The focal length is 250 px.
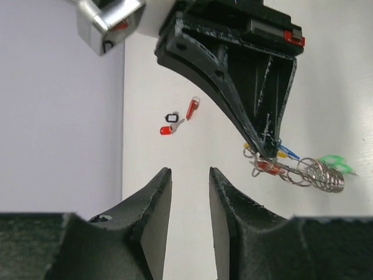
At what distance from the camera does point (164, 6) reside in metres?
0.169

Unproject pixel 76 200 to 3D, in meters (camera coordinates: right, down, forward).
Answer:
(-0.304, 0.166, 0.676)

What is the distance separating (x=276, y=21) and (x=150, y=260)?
0.175 m

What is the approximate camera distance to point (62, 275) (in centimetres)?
3.0

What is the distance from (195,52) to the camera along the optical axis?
0.558 feet

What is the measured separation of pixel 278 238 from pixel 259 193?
0.443 meters

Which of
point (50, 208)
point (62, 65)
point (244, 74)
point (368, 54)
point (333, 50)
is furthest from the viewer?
point (62, 65)

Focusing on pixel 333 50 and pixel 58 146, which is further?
pixel 58 146

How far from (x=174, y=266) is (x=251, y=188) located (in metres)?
0.272

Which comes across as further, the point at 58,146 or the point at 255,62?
the point at 58,146

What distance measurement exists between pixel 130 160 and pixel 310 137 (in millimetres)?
513

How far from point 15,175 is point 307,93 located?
662mm

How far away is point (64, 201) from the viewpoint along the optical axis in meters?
0.654

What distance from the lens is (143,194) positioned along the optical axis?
9.9cm

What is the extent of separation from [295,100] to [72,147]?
58.9cm

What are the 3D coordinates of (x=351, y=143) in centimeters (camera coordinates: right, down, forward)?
(25.2, 0.6, 36.5)

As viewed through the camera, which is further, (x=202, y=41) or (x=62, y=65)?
(x=62, y=65)

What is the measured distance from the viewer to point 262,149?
197 mm

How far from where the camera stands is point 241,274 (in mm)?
61

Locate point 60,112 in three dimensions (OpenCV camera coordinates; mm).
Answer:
(-355, -78, 695)

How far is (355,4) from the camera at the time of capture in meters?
0.390

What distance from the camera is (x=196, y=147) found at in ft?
1.895

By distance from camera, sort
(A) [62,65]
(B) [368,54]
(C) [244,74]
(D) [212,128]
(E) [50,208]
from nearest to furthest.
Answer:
(C) [244,74] < (B) [368,54] < (D) [212,128] < (E) [50,208] < (A) [62,65]
